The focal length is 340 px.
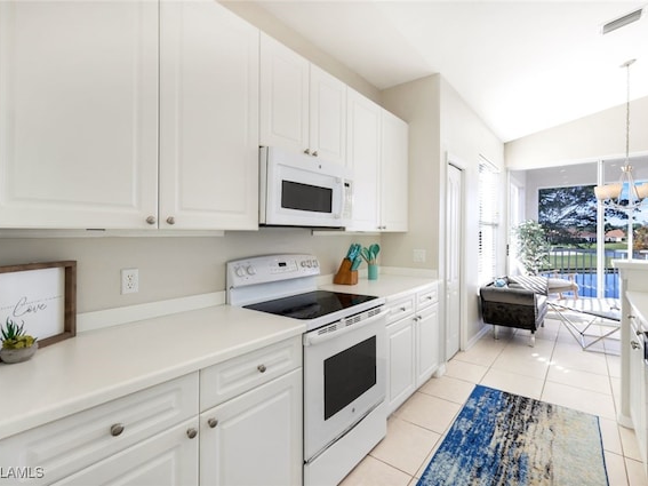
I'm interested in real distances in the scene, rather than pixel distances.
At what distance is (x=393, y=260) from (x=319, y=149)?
158 cm

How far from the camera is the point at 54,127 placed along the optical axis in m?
1.11

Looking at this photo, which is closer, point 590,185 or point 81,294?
point 81,294

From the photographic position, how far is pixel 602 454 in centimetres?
203

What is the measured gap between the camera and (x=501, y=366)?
11.0ft

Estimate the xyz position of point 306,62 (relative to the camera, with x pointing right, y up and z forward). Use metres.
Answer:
(-0.10, 1.12, 2.09)

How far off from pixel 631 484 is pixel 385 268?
7.18 feet

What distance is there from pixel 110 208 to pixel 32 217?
22cm

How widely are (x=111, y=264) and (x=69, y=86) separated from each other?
742 mm

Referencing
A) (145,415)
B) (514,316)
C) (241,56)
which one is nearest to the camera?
(145,415)

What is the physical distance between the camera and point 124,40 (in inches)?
50.1

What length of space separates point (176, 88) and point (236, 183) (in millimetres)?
471

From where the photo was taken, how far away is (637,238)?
481cm

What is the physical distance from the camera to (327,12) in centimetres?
230

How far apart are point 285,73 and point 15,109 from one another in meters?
1.27

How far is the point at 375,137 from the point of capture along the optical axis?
9.13ft

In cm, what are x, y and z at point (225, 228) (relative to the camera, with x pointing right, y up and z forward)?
(-48, 7, 165)

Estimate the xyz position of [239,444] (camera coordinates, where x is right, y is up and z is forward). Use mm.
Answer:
(-322, -768, 1289)

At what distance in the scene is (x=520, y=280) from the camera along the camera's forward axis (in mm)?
4665

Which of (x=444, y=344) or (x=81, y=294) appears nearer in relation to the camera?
(x=81, y=294)

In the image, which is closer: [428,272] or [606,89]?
[428,272]

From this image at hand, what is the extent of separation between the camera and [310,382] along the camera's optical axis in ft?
5.25

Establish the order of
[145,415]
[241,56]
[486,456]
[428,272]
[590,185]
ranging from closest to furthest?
[145,415] → [241,56] → [486,456] → [428,272] → [590,185]
